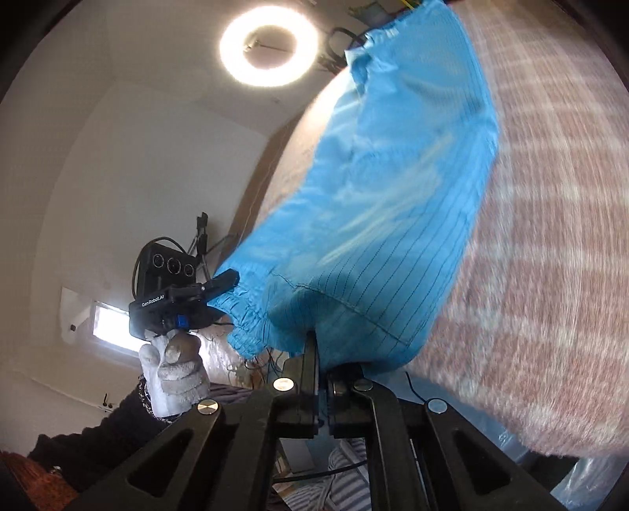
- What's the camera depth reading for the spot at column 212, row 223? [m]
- Approx. 2.36 m
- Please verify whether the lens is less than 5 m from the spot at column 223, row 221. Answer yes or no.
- Yes
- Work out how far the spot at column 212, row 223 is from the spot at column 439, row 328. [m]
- Approx. 2.58 m
